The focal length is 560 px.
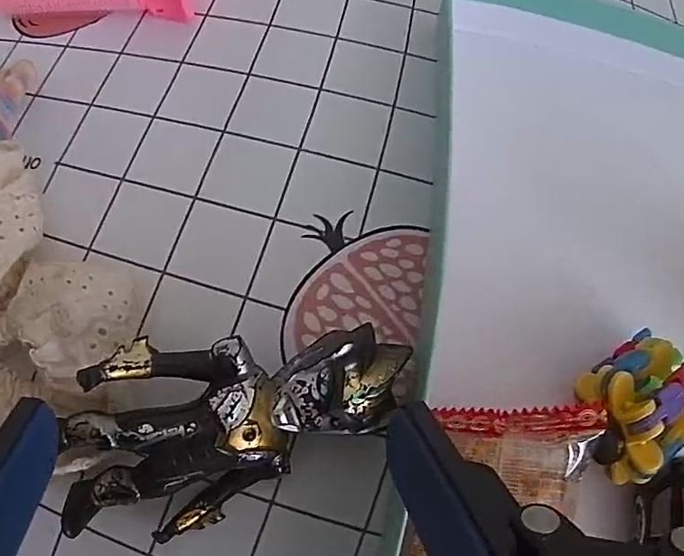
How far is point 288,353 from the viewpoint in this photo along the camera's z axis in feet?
0.560

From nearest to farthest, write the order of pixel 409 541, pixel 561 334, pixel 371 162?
pixel 409 541 → pixel 561 334 → pixel 371 162

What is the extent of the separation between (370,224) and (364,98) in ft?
0.174

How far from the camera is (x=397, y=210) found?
190 mm

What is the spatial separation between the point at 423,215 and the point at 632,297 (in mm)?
83

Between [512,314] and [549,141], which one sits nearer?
[512,314]

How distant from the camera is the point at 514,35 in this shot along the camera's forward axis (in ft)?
0.702

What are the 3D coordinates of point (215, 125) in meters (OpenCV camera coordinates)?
(-0.046, -0.057, 0.198)

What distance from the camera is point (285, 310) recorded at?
0.576 ft

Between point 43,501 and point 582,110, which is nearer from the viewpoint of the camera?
point 43,501

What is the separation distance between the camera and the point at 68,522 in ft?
0.446

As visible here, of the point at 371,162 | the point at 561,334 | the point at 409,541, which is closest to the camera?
the point at 409,541

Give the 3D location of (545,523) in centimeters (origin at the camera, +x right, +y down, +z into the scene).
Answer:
(3.4, 3.8, 7.9)

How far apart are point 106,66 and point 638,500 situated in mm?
257

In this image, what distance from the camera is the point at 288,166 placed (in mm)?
193

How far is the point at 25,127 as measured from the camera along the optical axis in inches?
7.64

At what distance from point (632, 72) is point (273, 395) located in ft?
0.682

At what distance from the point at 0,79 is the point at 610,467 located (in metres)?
0.262

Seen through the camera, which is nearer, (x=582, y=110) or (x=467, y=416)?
(x=467, y=416)

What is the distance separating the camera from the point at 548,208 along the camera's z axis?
0.190 m

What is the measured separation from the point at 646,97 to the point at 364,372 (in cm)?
18.1

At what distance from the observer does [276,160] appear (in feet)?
0.636

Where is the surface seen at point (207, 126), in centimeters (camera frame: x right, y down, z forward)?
(-4.9, -5.7, 19.8)
